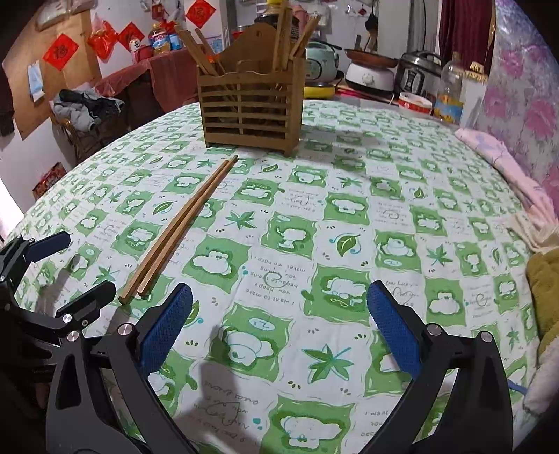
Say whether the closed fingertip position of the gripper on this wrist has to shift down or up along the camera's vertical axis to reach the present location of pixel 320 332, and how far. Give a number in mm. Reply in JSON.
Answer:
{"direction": "down", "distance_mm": 30}

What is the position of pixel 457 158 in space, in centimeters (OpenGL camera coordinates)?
(37.4, 13.8, -32.4)

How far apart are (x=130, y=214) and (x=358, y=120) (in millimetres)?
474

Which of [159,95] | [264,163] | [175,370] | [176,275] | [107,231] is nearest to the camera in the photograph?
[175,370]

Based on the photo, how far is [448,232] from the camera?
176 millimetres

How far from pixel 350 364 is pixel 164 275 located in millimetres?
145

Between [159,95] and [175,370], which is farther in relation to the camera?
[159,95]

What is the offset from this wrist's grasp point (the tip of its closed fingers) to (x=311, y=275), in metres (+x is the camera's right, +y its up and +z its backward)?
(0.021, -0.001, -0.021)

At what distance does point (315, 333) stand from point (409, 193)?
0.649 ft

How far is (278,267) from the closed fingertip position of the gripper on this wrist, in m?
0.026

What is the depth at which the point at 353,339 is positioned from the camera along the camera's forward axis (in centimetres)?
11.3

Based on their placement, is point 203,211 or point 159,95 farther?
point 159,95

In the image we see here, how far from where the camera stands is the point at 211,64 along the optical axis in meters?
0.232

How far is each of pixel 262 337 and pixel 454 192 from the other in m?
0.303

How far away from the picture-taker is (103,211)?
0.201 m

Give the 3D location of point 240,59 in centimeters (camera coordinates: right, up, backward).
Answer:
(-6.1, 25.2, -25.8)

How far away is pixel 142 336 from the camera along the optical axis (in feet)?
0.201

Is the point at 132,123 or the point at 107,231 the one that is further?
the point at 132,123

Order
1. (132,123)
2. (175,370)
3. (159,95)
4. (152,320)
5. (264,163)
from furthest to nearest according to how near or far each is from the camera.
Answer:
(132,123)
(159,95)
(264,163)
(175,370)
(152,320)

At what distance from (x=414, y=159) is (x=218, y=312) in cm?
34.7

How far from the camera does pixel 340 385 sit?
0.092 meters

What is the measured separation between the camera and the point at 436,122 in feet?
1.613

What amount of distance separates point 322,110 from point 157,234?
0.467m

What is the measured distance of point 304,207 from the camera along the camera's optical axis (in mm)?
205

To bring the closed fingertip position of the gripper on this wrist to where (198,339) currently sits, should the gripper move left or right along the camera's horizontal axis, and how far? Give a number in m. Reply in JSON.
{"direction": "left", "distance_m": 0.052}

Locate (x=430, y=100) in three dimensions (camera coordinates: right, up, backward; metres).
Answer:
(0.634, 0.519, -0.627)

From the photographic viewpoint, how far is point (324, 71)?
762 millimetres
